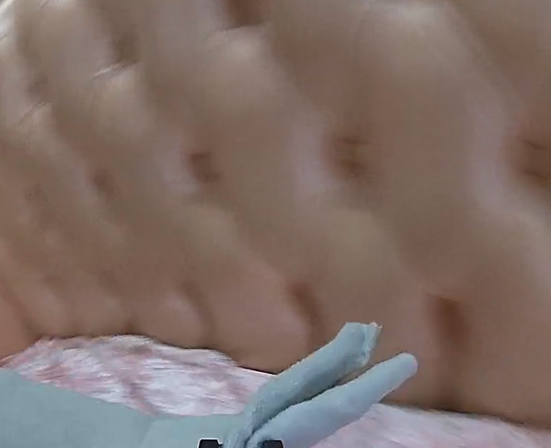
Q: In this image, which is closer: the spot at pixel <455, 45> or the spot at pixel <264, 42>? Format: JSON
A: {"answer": "spot at pixel <455, 45>"}
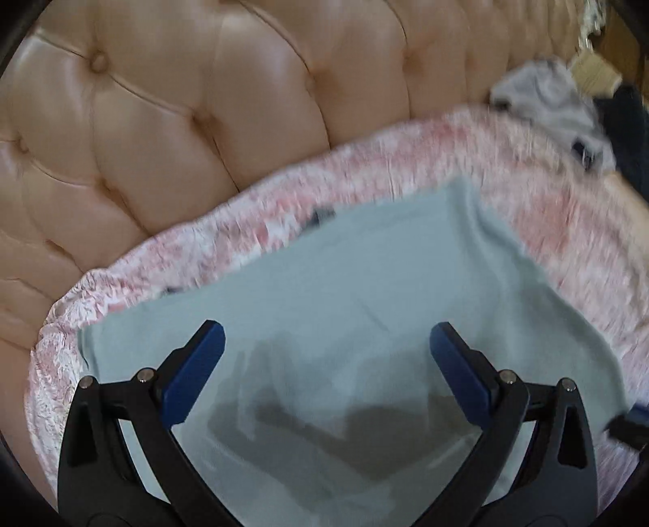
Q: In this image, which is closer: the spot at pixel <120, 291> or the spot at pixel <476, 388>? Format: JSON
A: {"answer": "spot at pixel <476, 388>"}
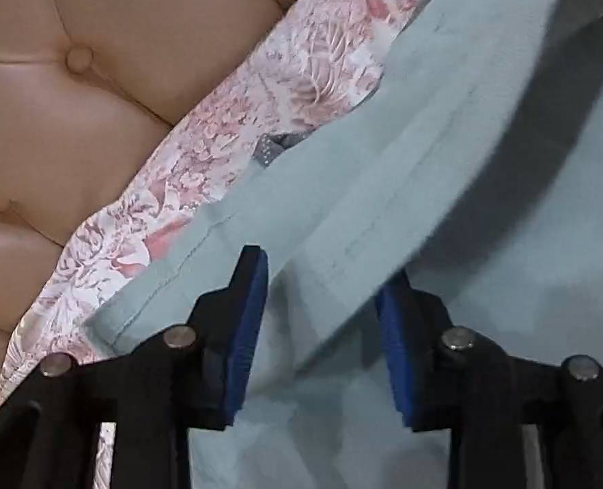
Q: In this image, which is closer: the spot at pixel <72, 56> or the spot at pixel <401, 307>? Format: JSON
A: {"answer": "spot at pixel <401, 307>"}
